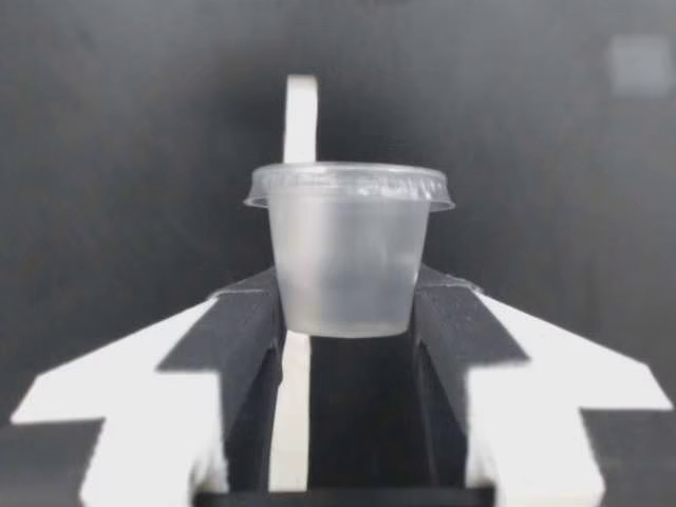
[request] From where this photo was taken, how far away is pixel (164,41)?
[reply] 203 millimeters
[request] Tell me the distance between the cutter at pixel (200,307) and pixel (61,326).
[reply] I can't tell, because I don't see any cutter.
[request] Depth of pixel (288,120) from the viewer?
[reply] 197 millimeters
